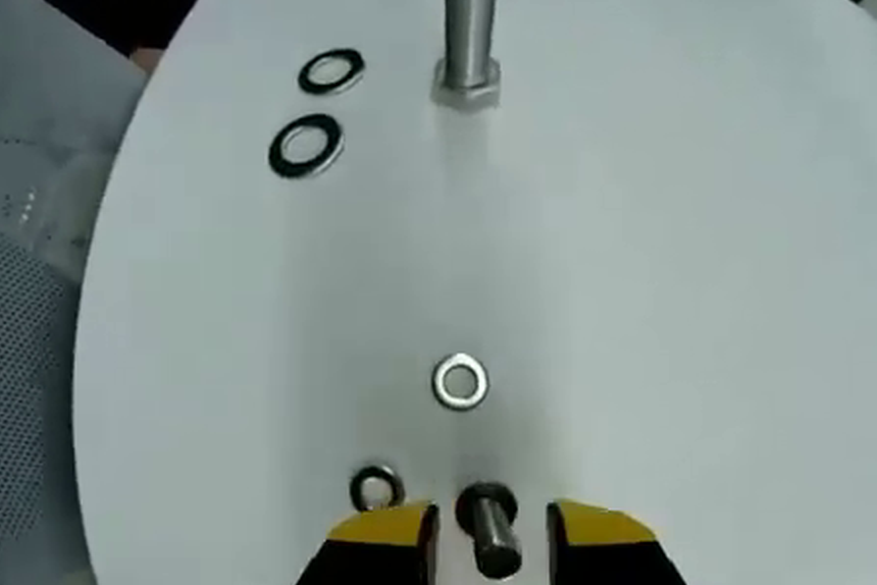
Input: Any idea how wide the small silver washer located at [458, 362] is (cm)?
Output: 2
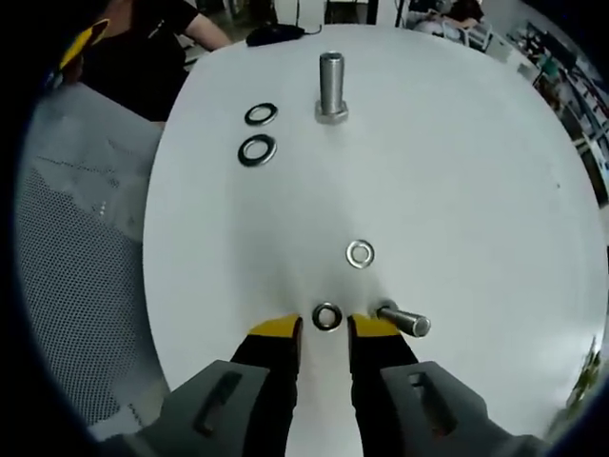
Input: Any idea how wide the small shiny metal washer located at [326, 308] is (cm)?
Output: 2
